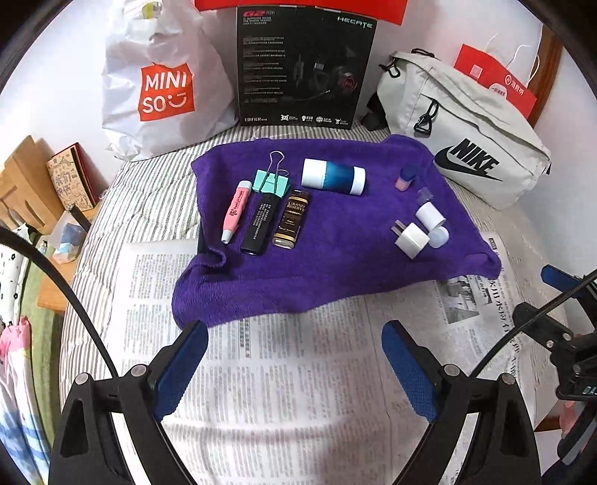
Find the depth of the surface at [310, 369]. Answer in a sentence. -> I'd estimate 18.2 cm.
How far away from the viewer does the surface at [206, 412] sit? Tell me briefly. -> Close to 15.2 cm.
What margin of depth does the surface at [173, 268] have over the surface at [412, 415]? Answer in a sentence. -> I'd say 6.2 cm.
The surface at [388, 108] nearer to the lens than the surface at [204, 237]? -> Nope.
depth from camera for the surface at [368, 116]
Tell me briefly. -> Looks like 38.9 cm.
distance the surface at [310, 369] and the surface at [368, 116]
Tell me briefly. -> Somewhere around 46.3 cm.
